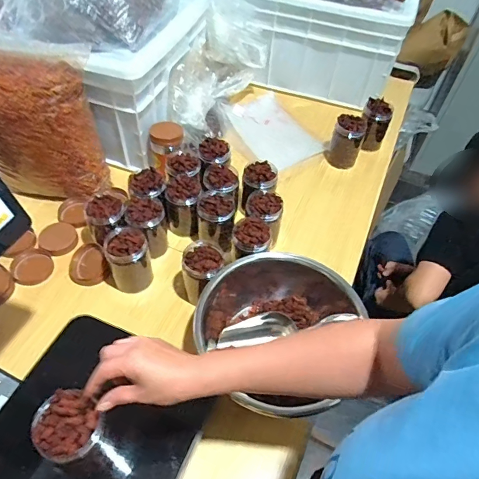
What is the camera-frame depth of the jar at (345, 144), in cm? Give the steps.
Opposite edges: (355, 115), (336, 168)
Real size across the line of sight ≈ 14.9 cm
Size in the image = √((355 − 336)² + (168 − 115)²) = 56 px
Focal length ≈ 400 px
Depth = focal length × real size ÷ size in the image = 400 × 14.9 ÷ 56 = 106.4 cm
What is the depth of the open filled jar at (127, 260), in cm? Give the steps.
Opposite edges: (117, 227), (141, 291)
Real size across the line of sight ≈ 13.7 cm
Size in the image = √((141 − 117)² + (291 − 227)²) = 68 px
Depth = focal length × real size ÷ size in the image = 400 × 13.7 ÷ 68 = 80.6 cm
